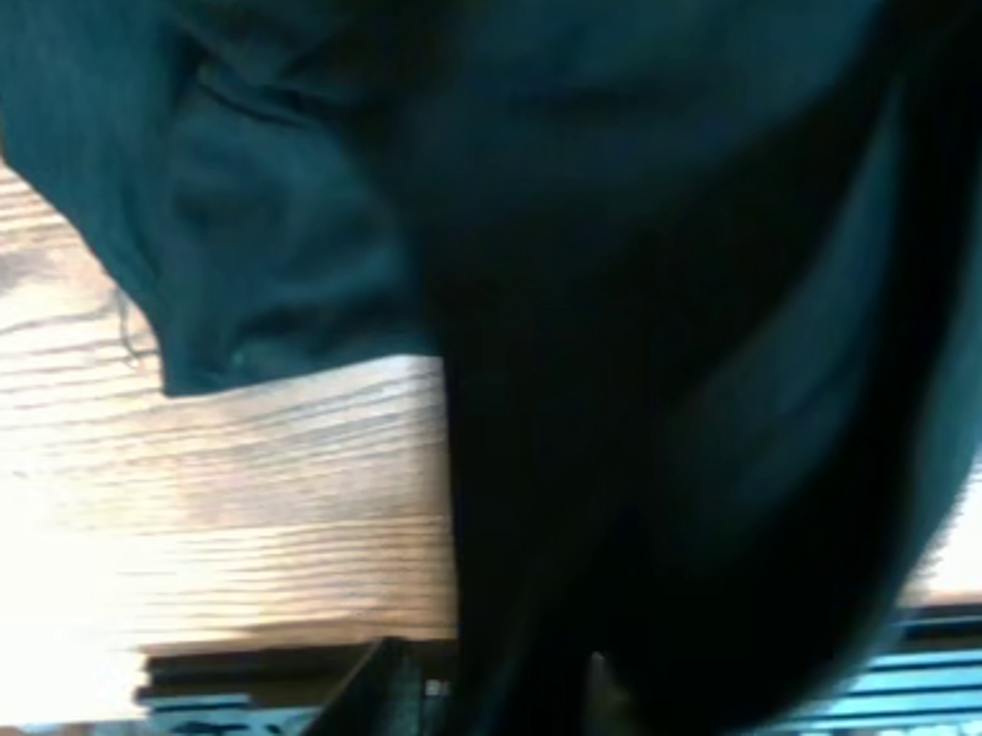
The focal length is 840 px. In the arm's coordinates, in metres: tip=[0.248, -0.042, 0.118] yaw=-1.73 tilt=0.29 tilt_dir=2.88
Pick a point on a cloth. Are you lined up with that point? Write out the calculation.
Cloth: pixel (752, 175)
Going straight down, the gripper lands at: (524, 166)
Error right in the image ≈ 0.051 m
Error up in the image ≈ -0.001 m
Image right, in the arm's axes = (cos(yaw), sin(yaw)) = (cos(-1.73), sin(-1.73)) = (-0.159, -0.987)
Image up, in the arm's axes = (-sin(yaw), cos(yaw)) = (0.987, -0.159)
Move = error right · image right + error up · image up = 0.051 · (-0.159, -0.987) + (-0.001) · (0.987, -0.159) = (-0.009, -0.050) m
Goal = tip + move = (0.248, -0.042) + (-0.009, -0.050) = (0.239, -0.092) m
Distance to move = √((-0.009)² + (-0.050)²) = 0.051 m
Lined up (within 0.02 m)? 0.051 ≥ 0.02, so no
